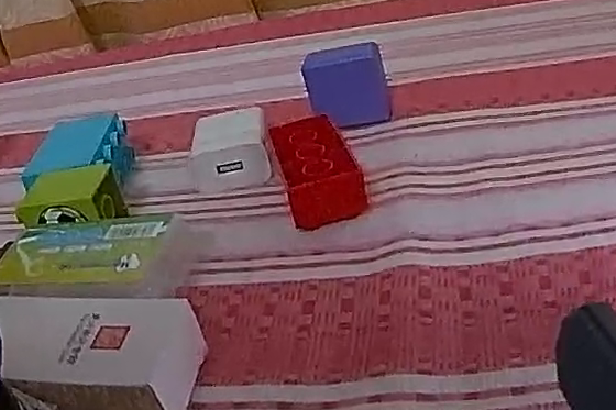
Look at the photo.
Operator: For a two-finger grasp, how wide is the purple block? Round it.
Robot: ~4 cm
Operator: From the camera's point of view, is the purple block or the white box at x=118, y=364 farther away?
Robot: the purple block
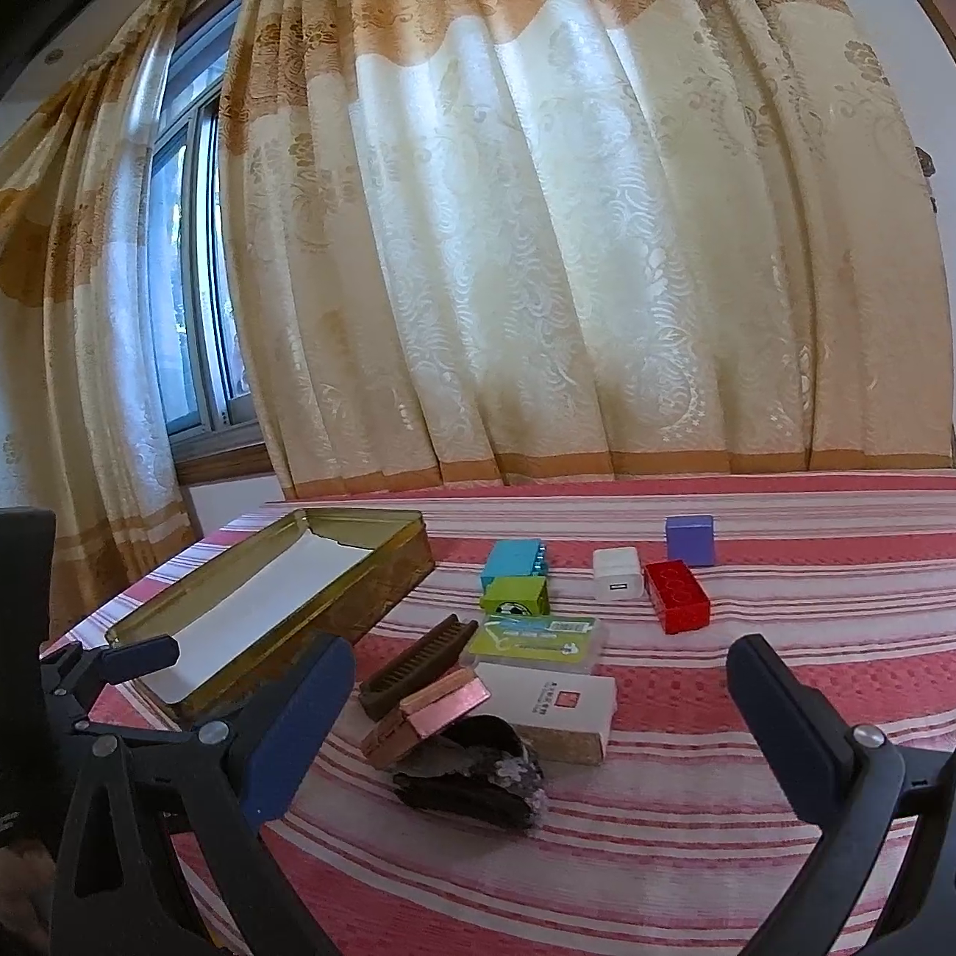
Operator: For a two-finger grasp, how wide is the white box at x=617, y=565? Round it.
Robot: ~4 cm
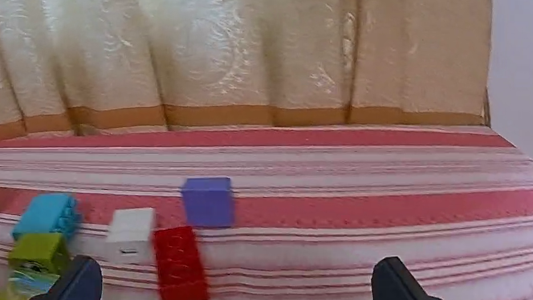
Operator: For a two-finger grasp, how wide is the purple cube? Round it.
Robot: ~4 cm
